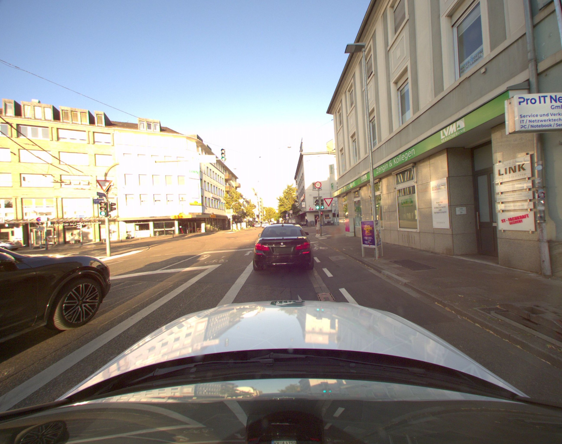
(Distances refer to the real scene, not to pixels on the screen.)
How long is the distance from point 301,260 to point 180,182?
38.6 metres

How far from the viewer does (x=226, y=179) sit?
55193 millimetres

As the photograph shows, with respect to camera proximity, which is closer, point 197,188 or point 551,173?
point 551,173

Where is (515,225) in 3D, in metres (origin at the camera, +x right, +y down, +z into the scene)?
(5.05, 0.09, 4.60)

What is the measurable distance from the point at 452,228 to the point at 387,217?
3.83 metres

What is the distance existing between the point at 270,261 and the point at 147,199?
3439cm

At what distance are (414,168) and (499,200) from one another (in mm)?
3376

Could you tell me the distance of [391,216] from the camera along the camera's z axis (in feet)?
32.3

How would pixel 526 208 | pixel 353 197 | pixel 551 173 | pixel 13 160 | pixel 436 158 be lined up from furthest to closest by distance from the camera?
pixel 13 160 → pixel 353 197 → pixel 436 158 → pixel 526 208 → pixel 551 173

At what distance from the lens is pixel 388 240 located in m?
10.3

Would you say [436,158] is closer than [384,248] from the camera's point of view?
Yes

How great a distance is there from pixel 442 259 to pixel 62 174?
4234 centimetres

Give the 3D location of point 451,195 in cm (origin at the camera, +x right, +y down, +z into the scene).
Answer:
(509, -78, 643)

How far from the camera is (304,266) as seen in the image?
625cm

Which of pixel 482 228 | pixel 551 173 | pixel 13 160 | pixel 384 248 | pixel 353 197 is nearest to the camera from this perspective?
pixel 551 173

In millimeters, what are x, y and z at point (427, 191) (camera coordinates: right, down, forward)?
(4977, -1014, 7334)

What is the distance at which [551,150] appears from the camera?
396 centimetres

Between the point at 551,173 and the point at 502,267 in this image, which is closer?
the point at 551,173

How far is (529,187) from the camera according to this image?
4.29 metres

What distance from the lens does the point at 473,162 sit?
6.32m

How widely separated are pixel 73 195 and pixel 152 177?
9942 mm

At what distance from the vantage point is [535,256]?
167 inches

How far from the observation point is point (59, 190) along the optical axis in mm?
28622
